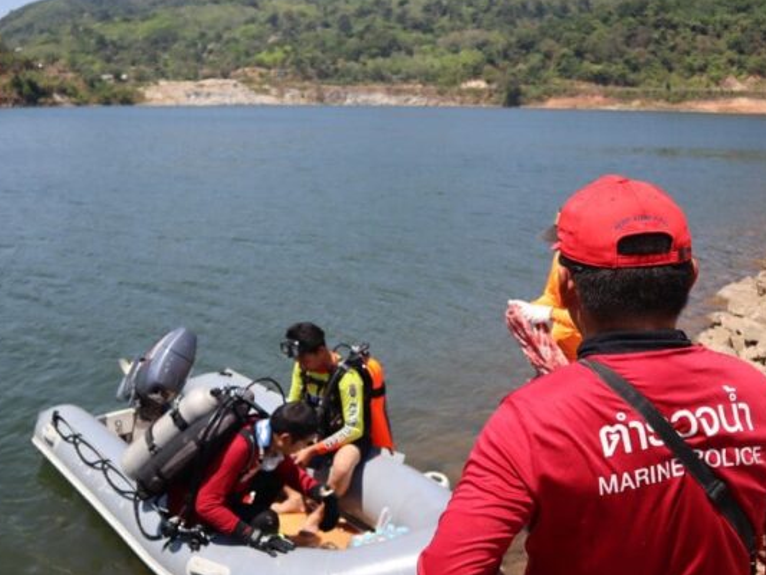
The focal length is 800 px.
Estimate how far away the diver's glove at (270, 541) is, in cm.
523.4
